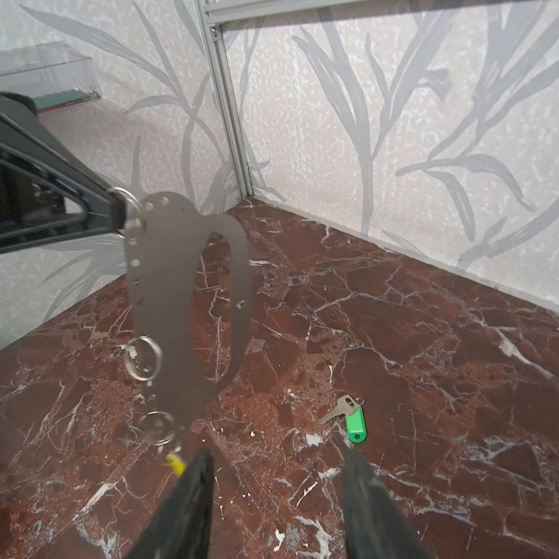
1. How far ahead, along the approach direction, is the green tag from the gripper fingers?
It's 21.7 cm.
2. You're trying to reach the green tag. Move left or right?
Right, as far as I can tell.
